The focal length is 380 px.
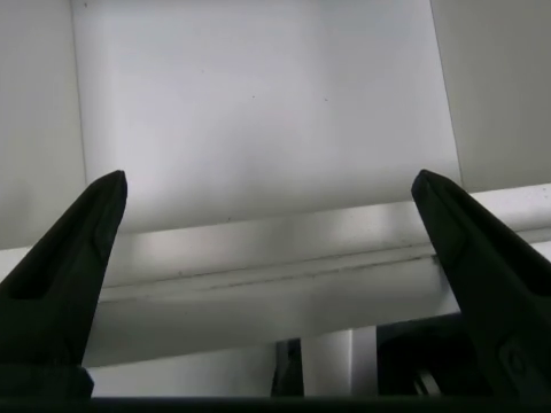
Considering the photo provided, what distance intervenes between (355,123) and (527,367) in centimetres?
24.9

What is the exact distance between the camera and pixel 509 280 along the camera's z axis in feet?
0.297

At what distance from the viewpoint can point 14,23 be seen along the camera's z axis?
18.5 centimetres

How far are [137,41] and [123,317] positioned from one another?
0.243 meters

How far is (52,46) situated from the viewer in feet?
0.762

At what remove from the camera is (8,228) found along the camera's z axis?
15.0 cm

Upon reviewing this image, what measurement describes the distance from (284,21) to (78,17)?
0.529ft

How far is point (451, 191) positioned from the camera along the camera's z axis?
122 mm

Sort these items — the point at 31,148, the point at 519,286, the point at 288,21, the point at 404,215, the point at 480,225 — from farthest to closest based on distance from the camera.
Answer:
the point at 288,21
the point at 31,148
the point at 404,215
the point at 480,225
the point at 519,286

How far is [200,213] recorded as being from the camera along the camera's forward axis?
0.937 feet

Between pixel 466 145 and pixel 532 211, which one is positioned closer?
pixel 532 211

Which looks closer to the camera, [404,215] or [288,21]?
[404,215]

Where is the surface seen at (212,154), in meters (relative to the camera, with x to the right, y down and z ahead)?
(-0.050, -0.041, 0.292)

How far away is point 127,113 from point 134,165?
0.137 ft

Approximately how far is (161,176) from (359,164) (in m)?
0.158

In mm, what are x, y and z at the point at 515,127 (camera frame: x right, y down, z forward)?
(160, -53, 265)

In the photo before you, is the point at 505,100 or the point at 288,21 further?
the point at 288,21

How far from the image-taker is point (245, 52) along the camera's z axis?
0.988ft

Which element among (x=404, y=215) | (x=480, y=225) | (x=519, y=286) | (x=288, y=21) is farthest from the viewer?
(x=288, y=21)

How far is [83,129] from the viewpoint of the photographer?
10.79 inches

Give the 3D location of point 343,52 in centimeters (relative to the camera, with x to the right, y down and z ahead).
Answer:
(5.5, -12.6, 31.4)

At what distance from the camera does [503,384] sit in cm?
9.0

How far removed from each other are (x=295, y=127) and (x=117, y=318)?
220 mm
